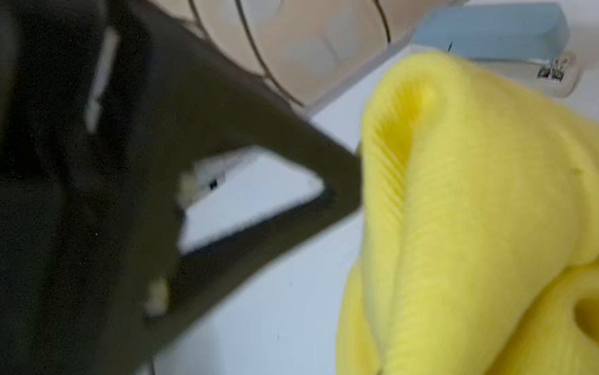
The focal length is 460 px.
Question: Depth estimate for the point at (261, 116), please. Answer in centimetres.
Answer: About 10.8 cm.

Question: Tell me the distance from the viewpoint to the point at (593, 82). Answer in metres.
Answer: About 0.320 m.

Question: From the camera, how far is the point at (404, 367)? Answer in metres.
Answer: About 0.068 m.

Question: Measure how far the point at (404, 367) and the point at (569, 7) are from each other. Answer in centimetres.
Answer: About 42.1 cm.

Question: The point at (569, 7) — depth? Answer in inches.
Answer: About 14.5 in.

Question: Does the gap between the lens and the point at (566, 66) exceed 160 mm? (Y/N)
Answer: Y.

